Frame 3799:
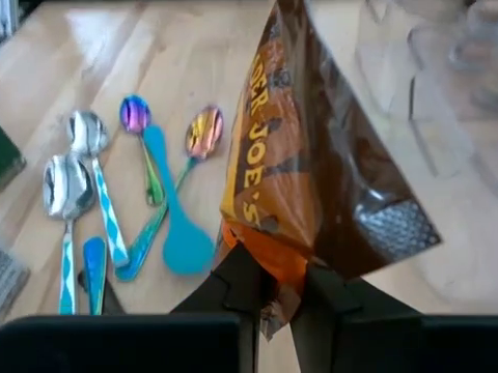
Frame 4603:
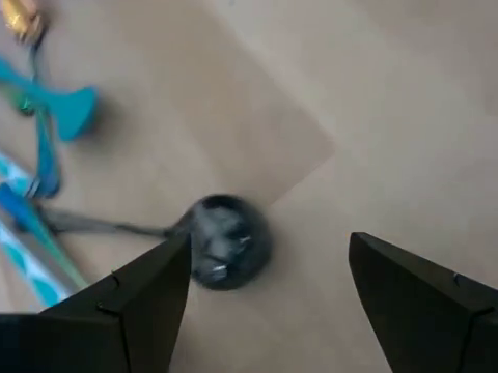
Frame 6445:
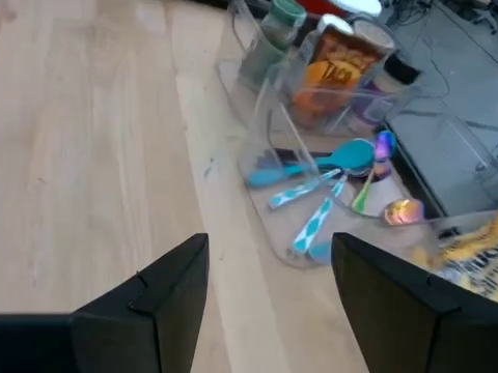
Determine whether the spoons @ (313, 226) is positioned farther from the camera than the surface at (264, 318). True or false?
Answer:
true
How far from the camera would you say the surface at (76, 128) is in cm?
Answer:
Depth: 31.0 cm.
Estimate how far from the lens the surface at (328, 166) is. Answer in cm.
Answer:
Somewhere near 40.4 cm.
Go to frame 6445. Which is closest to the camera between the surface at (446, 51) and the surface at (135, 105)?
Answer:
That would be the surface at (135, 105).
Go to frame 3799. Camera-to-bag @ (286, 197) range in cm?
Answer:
Roughly 6.9 cm from the viewpoint.
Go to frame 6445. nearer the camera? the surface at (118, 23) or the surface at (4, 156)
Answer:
Going with the surface at (4, 156).
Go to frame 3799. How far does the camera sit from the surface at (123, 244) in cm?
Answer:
23.8 cm from the camera.
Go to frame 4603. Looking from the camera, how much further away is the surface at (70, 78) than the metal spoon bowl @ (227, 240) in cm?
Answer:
Estimated 8.8 cm.
